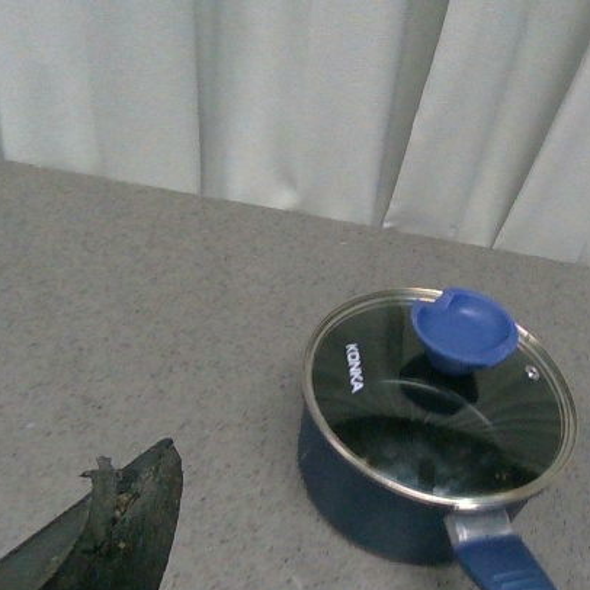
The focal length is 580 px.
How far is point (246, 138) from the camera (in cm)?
57.5
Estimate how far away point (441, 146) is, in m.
0.55
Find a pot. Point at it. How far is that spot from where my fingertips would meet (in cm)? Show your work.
Where the fingertips would meet: at (424, 463), depth ≈ 10.2 cm
Pot: at (400, 465), depth ≈ 29.8 cm
Ahead = object depth − fingertip depth = 29.8 − 10.2 = 19.6 cm
Right of the fingertips ≈ 0.7 cm
Down from the fingertips ≈ 3.7 cm
Straight-line distance = √(ahead² + right² + down²) = √(19.6² + 0.7² + 3.7²) = 20.0 cm
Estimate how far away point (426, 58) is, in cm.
51.6
